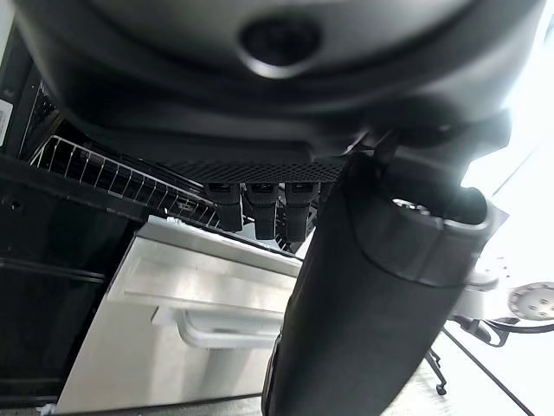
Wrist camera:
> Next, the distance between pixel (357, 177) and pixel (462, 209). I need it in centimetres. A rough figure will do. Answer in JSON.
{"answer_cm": 3}
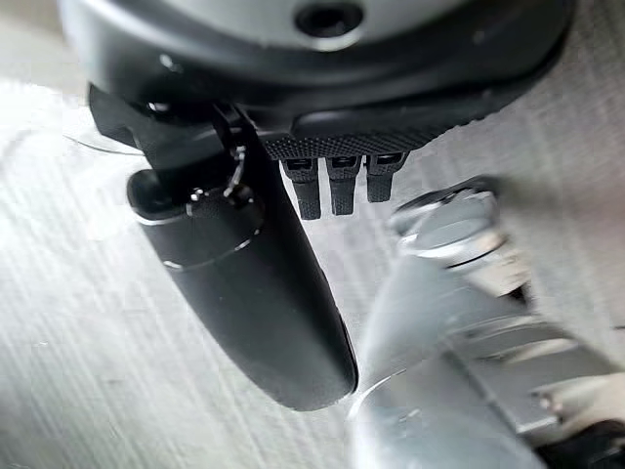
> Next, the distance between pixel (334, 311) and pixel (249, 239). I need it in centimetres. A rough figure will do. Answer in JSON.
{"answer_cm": 4}
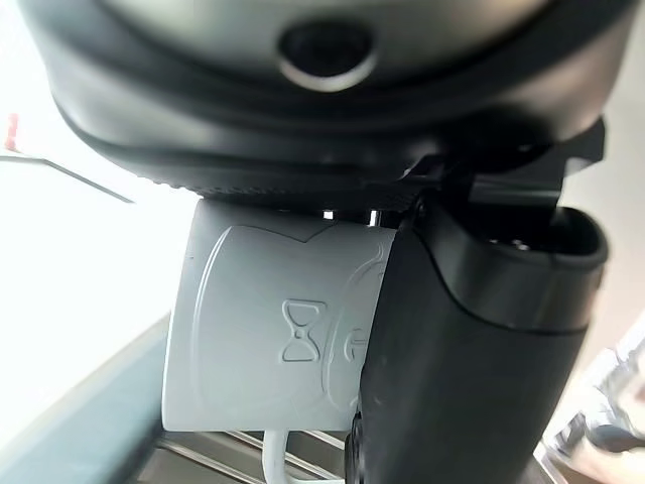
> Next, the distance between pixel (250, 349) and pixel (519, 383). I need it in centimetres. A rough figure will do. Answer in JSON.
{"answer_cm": 6}
